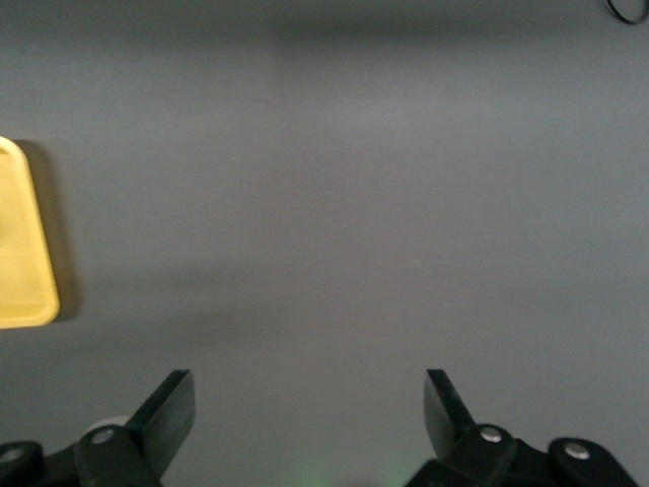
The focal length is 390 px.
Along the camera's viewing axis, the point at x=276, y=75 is 53.6 cm out.
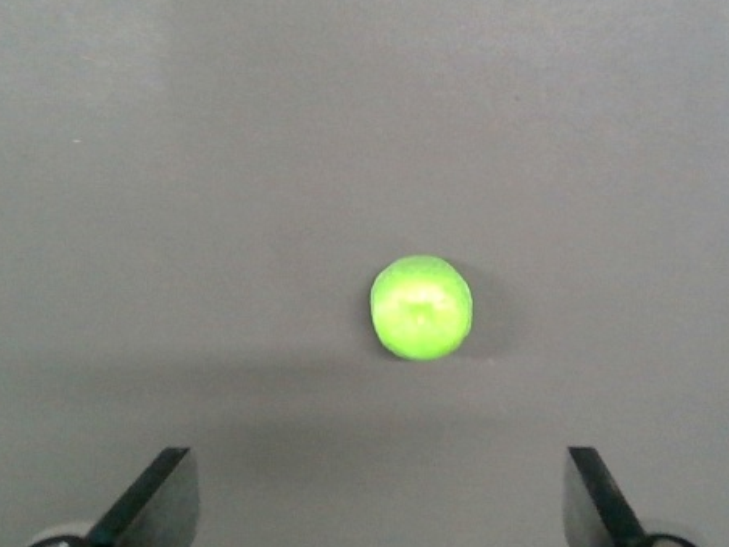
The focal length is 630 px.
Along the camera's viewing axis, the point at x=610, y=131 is 45.9 cm out.
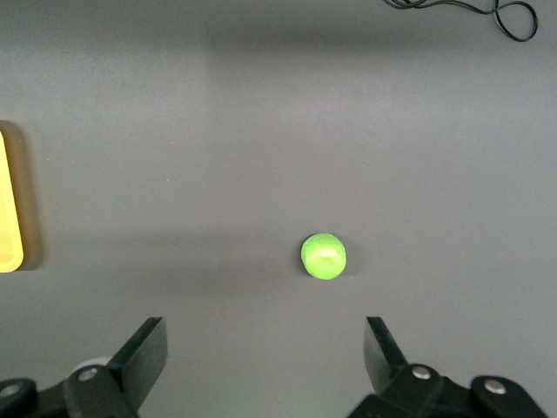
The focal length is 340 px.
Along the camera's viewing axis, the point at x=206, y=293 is 62.4 cm out.
